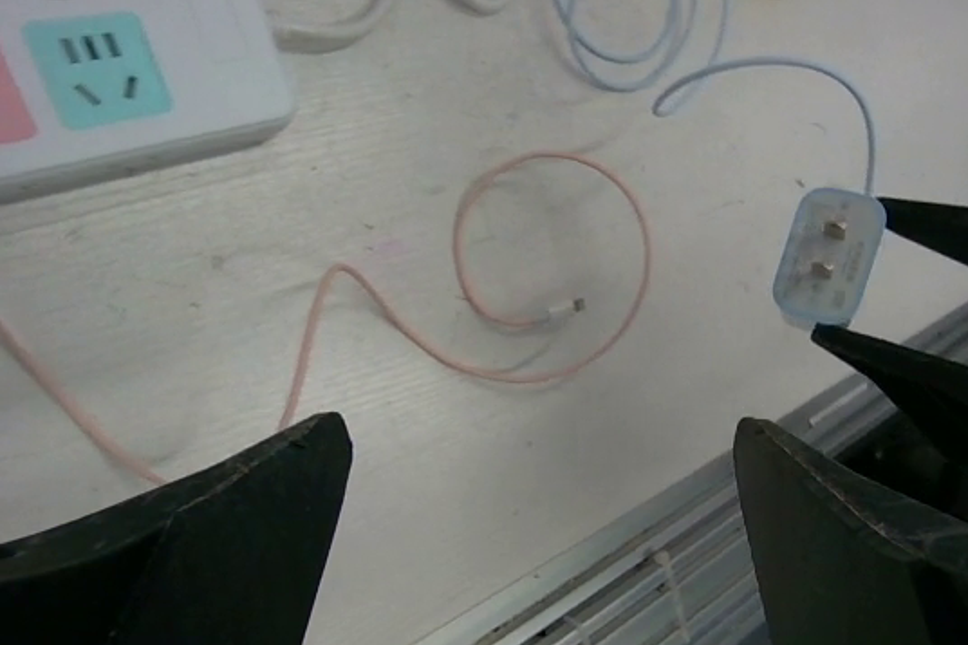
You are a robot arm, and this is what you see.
- If horizontal pixel positions are counted from the image's left edge, is the white power strip at pixel column 141, row 62's value smaller or larger than the gripper's?
- smaller
- Suppose two grippers wait at opposite side edges of the image. Which one, right or left, has the shorter reach to the white power strip at pixel column 141, row 62?
- left
